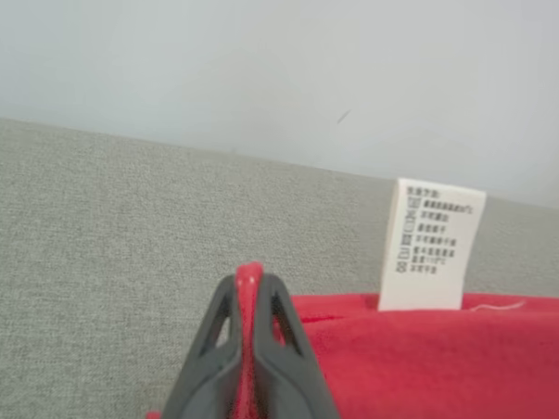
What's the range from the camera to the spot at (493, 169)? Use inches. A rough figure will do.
25 inches
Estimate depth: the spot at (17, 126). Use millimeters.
289 millimeters
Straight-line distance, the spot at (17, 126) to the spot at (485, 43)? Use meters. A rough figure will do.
0.48 meters
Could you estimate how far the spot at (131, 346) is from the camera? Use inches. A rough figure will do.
6 inches
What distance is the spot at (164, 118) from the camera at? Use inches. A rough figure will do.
18 inches
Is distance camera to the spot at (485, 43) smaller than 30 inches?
yes
